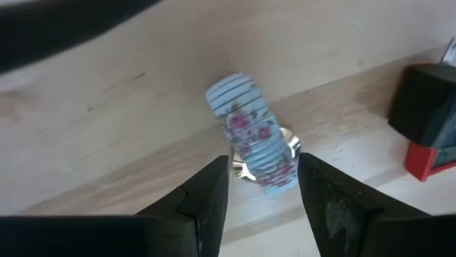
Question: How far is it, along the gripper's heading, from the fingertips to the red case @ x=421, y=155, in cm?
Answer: 5.8 centimetres forward.

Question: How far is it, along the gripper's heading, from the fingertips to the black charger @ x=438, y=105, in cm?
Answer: 2.5 centimetres forward.

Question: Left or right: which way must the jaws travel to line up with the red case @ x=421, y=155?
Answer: From what I can see, right.

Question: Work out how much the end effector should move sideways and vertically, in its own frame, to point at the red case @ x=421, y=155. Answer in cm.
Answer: The sideways and vertical offset from the gripper's axis to the red case @ x=421, y=155 is 11.5 centimetres to the right and 2.5 centimetres down.

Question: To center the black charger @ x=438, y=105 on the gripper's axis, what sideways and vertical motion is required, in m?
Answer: It's 0.090 metres to the right and 0.021 metres up.

